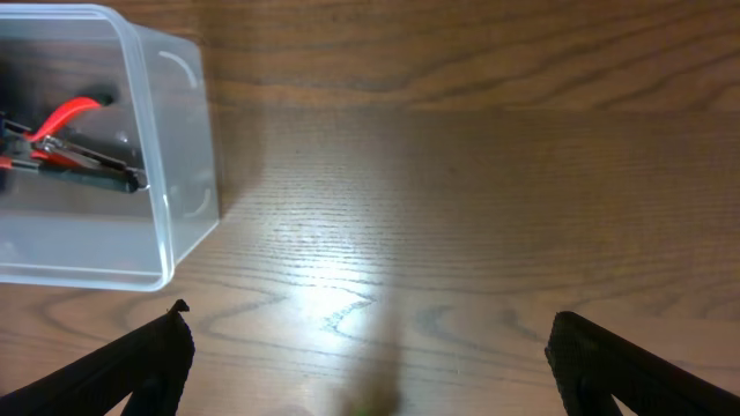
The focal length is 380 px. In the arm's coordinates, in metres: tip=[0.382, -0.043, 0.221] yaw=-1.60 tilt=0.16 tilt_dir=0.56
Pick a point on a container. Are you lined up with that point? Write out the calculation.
Container: at (88, 237)
Spot straight below the gripper: (393, 168)
Gap right in the image ~ -0.302 m
Gap up in the image ~ -0.077 m
Image right, in the arm's axes = (cos(yaw), sin(yaw)) = (cos(-1.60), sin(-1.60)) = (-0.029, -1.000)
Image up, in the arm's axes = (-sin(yaw), cos(yaw)) = (1.000, -0.029)
Move = gap right * image right + gap up * image up = -0.302 * (-0.029, -1.000) + (-0.077) * (1.000, -0.029) = (-0.068, 0.304) m
Target = tip + move = (0.382, -0.043) + (-0.068, 0.304) = (0.314, 0.261) m
Distance to move = sqrt((-0.068)**2 + 0.304**2) = 0.312 m
Lined up (within 0.02 m)? 0.312 >= 0.02, so no
